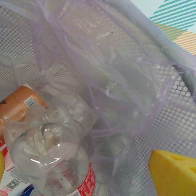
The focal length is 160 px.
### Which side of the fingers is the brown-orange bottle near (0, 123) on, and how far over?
Left 4 in

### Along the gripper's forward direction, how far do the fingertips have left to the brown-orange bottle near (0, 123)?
Around 5 in

